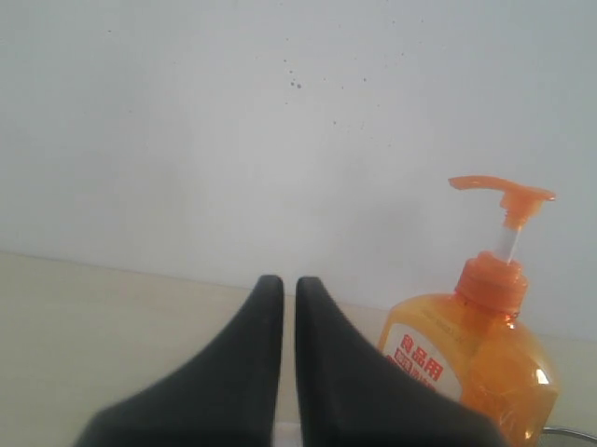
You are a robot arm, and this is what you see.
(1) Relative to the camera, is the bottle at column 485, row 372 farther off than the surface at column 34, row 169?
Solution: No
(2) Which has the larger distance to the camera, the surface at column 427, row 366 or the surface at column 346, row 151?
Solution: The surface at column 346, row 151
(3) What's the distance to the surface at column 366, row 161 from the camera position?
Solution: Roughly 69 centimetres
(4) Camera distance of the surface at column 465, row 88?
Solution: Roughly 66 centimetres
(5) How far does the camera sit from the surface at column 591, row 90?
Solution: Roughly 66 centimetres
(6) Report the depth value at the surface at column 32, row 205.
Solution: Roughly 69 centimetres
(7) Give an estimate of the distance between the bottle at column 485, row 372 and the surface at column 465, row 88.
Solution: Roughly 50 centimetres
